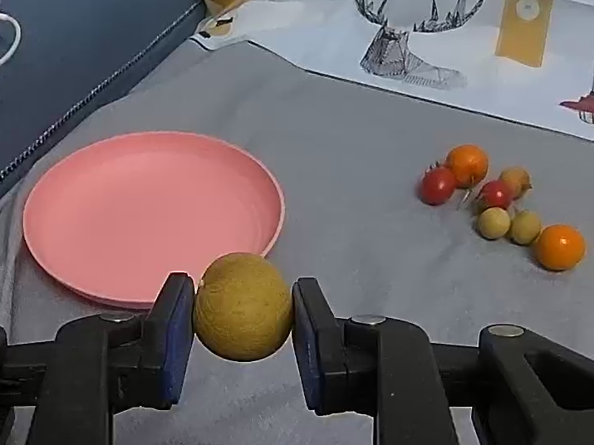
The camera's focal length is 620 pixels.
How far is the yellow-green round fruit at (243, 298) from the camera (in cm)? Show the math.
Real size ≈ 2.3 cm
Opposite edges: (243, 253), (243, 360)
Apparent size = 360 − 253 = 107 px
Distance from the camera = focal length × real size / apparent size = 620 × 2.3 / 107 = 13.3 cm
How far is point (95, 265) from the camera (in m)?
0.439
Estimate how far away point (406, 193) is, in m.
0.526
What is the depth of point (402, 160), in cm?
56.2
